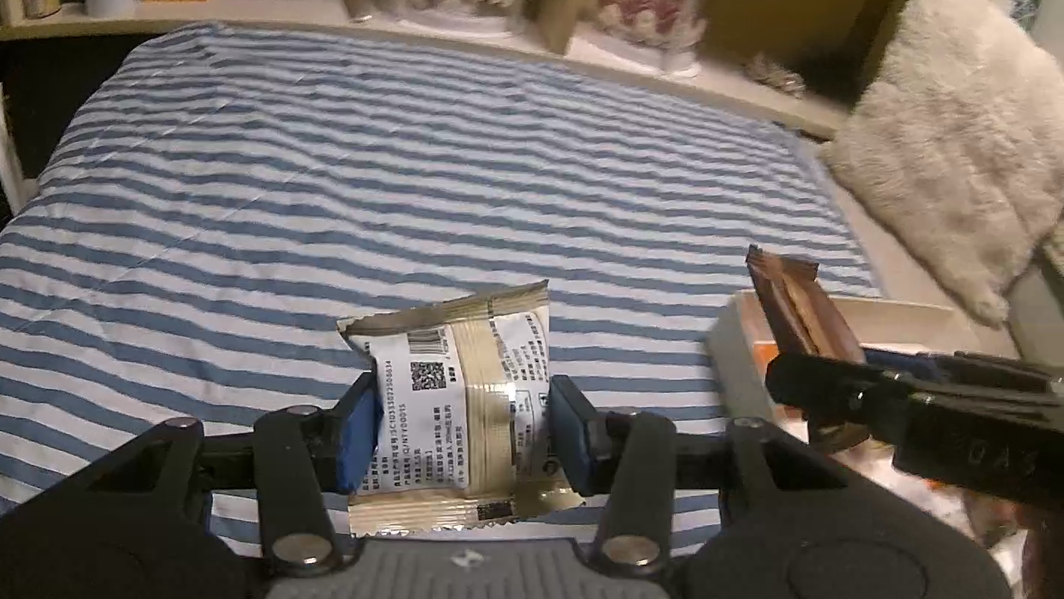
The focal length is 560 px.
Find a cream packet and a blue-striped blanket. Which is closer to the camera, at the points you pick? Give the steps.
Cream packet: pixel (465, 455), depth ≈ 13.2 cm
Blue-striped blanket: pixel (245, 192), depth ≈ 36.0 cm
Depths: 13.2 < 36.0
Closer to the camera: cream packet
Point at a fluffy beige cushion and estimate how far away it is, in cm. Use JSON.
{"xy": [933, 124], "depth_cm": 49.5}
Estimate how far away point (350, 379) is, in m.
0.292
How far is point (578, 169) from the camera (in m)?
0.472
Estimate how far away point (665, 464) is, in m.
0.080
